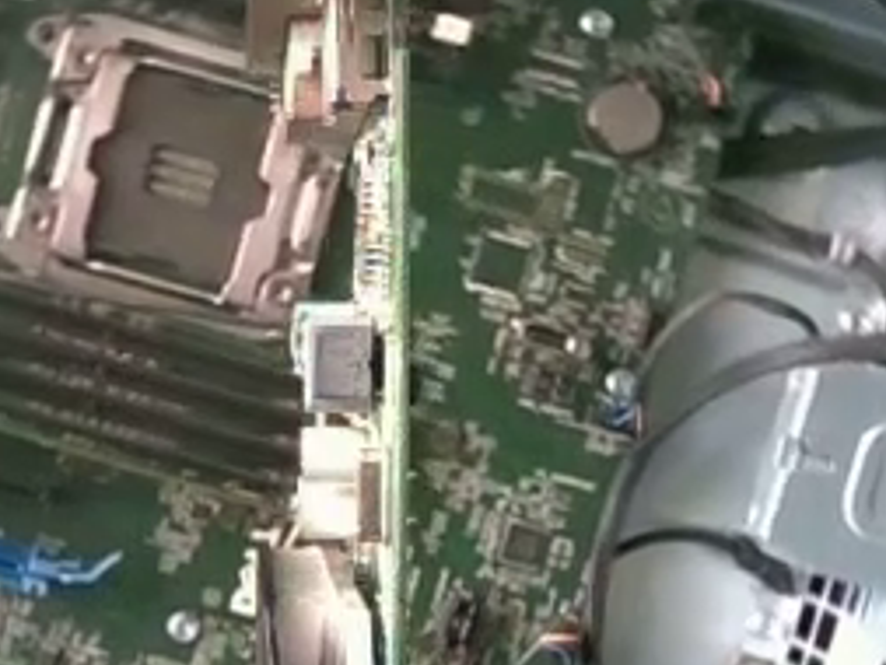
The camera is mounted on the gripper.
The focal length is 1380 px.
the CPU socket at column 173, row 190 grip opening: 8.4 centimeters
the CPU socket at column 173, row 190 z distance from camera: 38.2 centimeters
